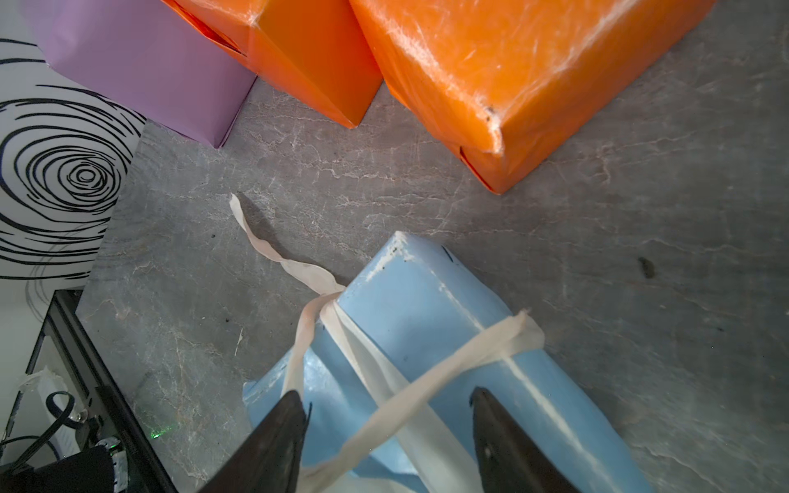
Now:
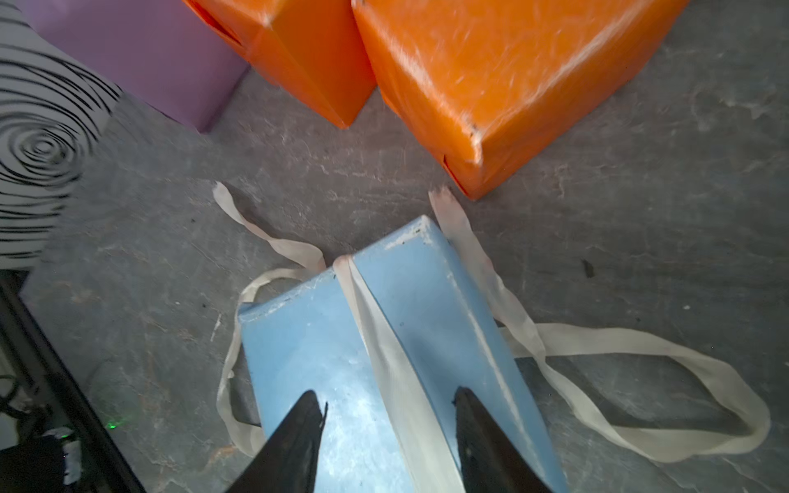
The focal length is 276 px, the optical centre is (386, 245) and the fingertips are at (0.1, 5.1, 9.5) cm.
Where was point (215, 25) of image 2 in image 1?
[213, 36]
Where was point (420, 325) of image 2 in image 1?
[426, 356]
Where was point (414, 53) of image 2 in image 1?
[416, 32]
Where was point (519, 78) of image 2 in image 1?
[544, 43]
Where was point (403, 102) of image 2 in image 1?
[410, 91]
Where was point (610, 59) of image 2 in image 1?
[666, 3]
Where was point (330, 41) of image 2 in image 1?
[326, 34]
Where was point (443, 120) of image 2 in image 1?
[453, 106]
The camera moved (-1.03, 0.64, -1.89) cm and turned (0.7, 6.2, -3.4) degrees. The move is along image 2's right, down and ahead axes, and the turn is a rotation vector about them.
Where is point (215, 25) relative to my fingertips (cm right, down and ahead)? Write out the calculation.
Match in image 1: (213, 36)
Lens distortion: small
Corrected for the turn = (213, 36) rotated by (-0.7, -6.2, 3.4) degrees = (184, 14)
Parallax in x = 184 - 215 = -31 px
Pixels from centre = 184 - 386 = -202 px
Depth = (focal length · move right - pixels from centre · move ahead) / parallax = (276 · (-1.03) - (-202) · (-1.89)) / (-31) = (-284.28 - 381.78) / (-31) = -666.06 / (-31) = 21.5 cm
Right of the camera ≈ -13.3 cm
Down from the camera ≈ -16.1 cm
Offset = (right, down, depth) - fingertips = (-13.3, -16.1, 21.5) - (0.1, 5.1, 9.5) = (-13.4, -21.2, 12.0) cm
Between the fingers? no
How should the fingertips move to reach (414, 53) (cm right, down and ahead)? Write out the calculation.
Match in image 1: (416, 32)
Lens distortion: small
Corrected for the turn = (416, 32) rotated by (-0.7, -6.2, 3.4) degrees = (398, 40)
Parallax in x = 398 - 414 = -16 px
Pixels from centre = 398 - 386 = 12 px
Depth = (focal length · move right - pixels from centre · move ahead) / parallax = (276 · (-1.03) - 12 · (-1.89)) / (-16) = (-284.28 - (-22.68)) / (-16) = -261.6 / (-16) = 16.4 cm
Right of the camera ≈ 1.7 cm
Down from the camera ≈ -10.7 cm
Offset = (right, down, depth) - fingertips = (1.7, -10.7, 16.4) - (0.1, 5.1, 9.5) = (1.6, -15.8, 6.9) cm
Between the fingers? no
